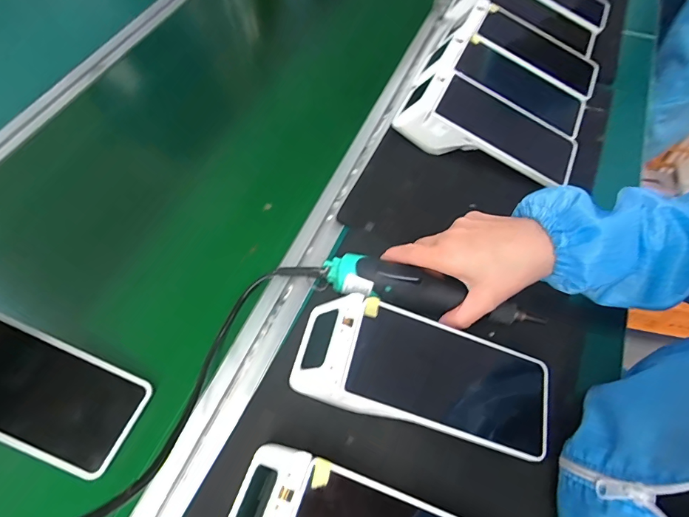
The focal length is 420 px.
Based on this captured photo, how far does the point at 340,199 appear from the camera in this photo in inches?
19.54

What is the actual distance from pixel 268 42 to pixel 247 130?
0.878 feet

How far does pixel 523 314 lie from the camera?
0.383 metres

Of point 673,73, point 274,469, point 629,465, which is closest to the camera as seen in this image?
point 629,465

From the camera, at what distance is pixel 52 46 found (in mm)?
1084

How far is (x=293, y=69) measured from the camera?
1.147 m

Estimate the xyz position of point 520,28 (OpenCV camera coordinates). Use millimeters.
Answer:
(242, -317, 575)

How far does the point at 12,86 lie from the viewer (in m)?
1.120

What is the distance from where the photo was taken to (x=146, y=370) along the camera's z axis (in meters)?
1.396

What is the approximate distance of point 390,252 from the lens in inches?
15.43

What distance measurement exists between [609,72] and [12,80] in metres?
1.380

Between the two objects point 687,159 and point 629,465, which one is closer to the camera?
point 629,465

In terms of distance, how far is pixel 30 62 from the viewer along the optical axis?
1100mm

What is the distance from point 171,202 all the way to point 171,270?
238 mm

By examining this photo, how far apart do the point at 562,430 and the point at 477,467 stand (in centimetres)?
7.3

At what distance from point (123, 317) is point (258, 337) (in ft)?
3.866

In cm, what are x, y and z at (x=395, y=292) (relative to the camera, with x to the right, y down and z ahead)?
(4.5, 3.0, 37.2)

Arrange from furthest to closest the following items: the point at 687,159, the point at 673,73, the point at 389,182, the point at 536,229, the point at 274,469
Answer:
the point at 687,159
the point at 673,73
the point at 389,182
the point at 536,229
the point at 274,469

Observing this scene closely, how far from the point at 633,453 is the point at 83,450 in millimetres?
397

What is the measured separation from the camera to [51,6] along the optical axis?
3.366 feet

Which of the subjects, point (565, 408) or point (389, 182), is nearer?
point (565, 408)

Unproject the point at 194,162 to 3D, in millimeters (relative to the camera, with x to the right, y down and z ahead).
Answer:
(-514, -331, 1434)

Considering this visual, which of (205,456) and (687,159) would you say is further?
(687,159)
